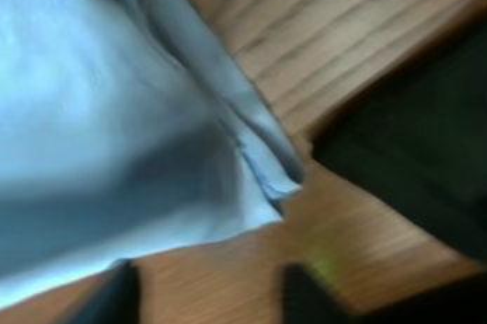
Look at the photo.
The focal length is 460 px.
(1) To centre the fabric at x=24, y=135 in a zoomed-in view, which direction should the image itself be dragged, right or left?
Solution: right
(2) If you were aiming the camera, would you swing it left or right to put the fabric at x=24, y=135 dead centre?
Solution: left
